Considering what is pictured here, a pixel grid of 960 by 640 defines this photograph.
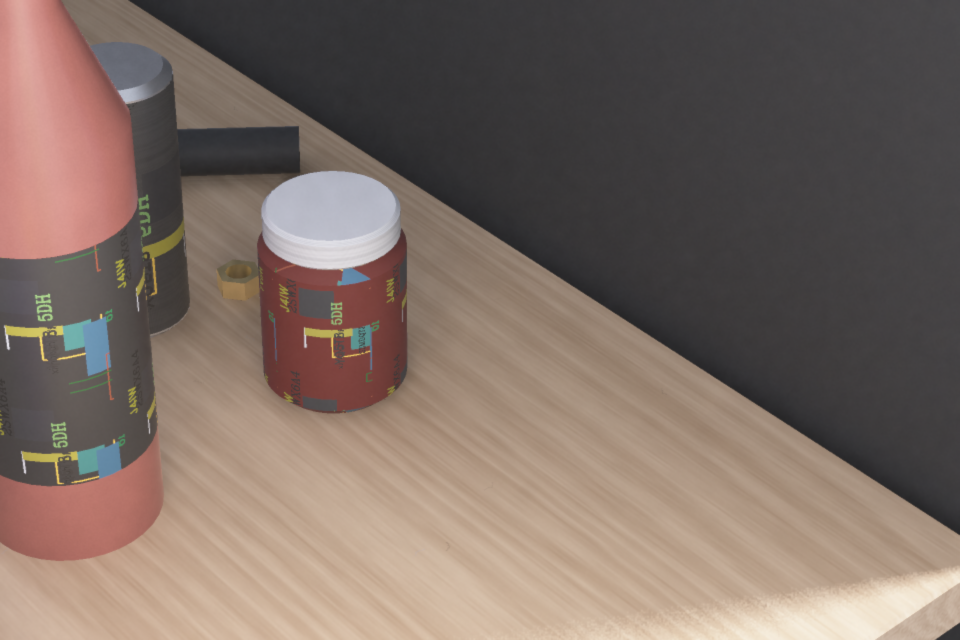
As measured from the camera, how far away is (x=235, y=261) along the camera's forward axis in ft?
3.525

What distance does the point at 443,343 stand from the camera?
3.409ft

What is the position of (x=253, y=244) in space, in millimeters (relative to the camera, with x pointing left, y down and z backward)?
(114, -38, -1105)

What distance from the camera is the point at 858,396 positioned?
970 mm

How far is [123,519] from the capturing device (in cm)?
91.1

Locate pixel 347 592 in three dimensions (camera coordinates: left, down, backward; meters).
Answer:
(0.054, 0.111, -0.898)

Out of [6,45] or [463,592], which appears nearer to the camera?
[6,45]

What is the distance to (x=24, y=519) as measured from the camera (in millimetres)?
901

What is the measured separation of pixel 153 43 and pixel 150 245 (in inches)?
11.80

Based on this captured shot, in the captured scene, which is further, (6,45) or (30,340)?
(30,340)

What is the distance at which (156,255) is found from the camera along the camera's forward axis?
101.1 cm

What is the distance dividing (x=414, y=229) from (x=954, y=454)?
31.5 centimetres

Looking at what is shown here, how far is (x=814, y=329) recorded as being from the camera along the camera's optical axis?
0.976m

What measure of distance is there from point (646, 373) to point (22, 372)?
0.305m

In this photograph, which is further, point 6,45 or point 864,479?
point 864,479

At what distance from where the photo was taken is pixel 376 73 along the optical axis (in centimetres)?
116.8

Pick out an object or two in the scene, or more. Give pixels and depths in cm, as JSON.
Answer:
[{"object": "nut", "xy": [238, 279], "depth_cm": 106.2}]

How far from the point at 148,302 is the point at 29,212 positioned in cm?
21.3
